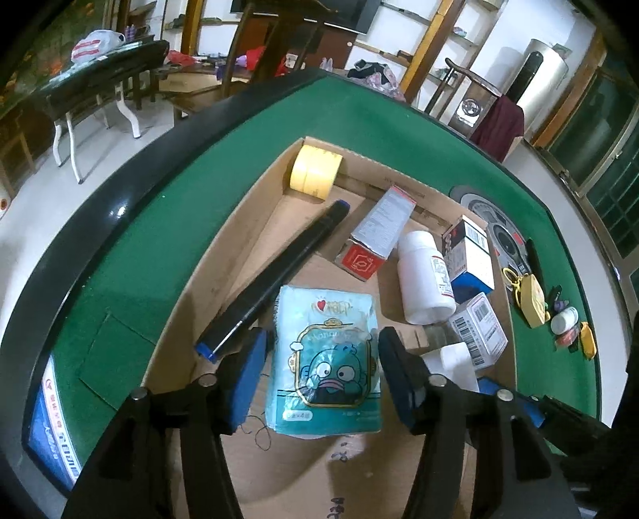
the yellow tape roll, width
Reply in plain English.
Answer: Around 3.3 cm across.
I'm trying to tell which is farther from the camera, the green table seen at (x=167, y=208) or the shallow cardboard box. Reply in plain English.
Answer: The green table is further.
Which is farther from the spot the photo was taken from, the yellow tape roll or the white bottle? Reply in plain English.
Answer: The yellow tape roll sits farther back.
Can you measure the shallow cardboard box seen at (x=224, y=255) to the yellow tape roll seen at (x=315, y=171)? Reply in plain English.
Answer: Close to 9.5 cm.
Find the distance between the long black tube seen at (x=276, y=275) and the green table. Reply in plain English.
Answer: About 10.2 cm apart.
